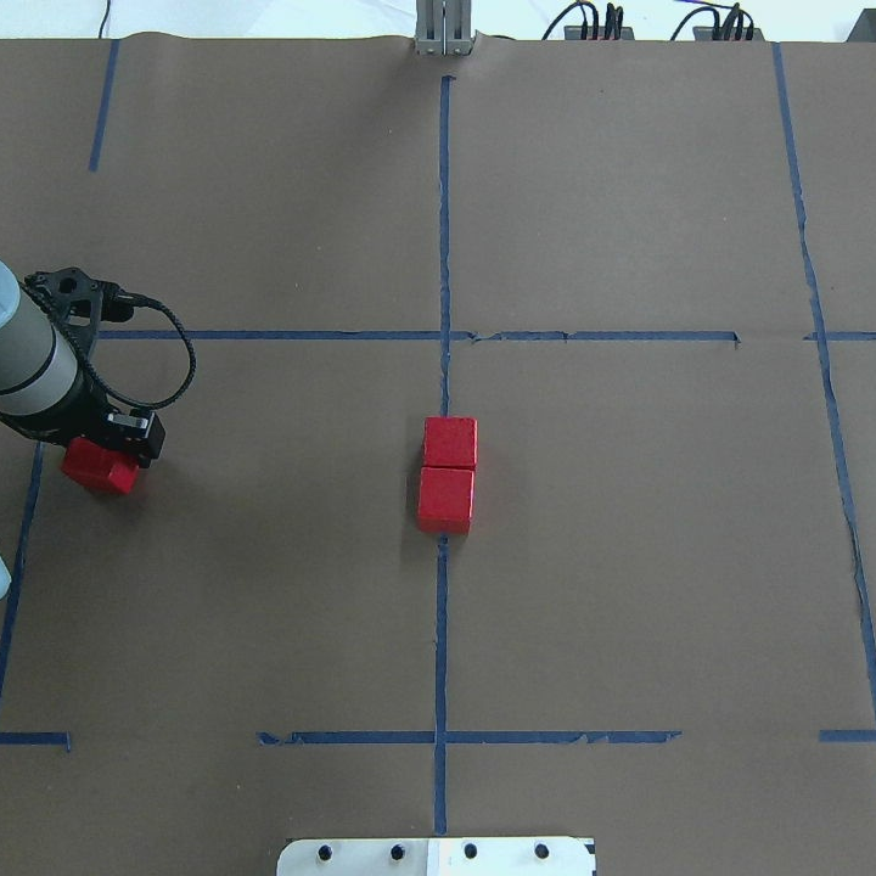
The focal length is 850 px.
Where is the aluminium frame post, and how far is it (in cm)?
(442, 27), 99.2 cm
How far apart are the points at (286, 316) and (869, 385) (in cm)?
61.3
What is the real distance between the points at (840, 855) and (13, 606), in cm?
76.9
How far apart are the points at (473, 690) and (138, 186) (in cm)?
66.3
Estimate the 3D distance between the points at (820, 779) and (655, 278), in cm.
51.7
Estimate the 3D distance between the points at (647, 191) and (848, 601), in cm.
49.1
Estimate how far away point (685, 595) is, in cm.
80.2
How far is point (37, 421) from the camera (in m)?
0.666
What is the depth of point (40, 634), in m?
0.789
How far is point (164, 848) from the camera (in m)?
0.723
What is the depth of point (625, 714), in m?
0.764
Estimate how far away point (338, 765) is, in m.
0.746
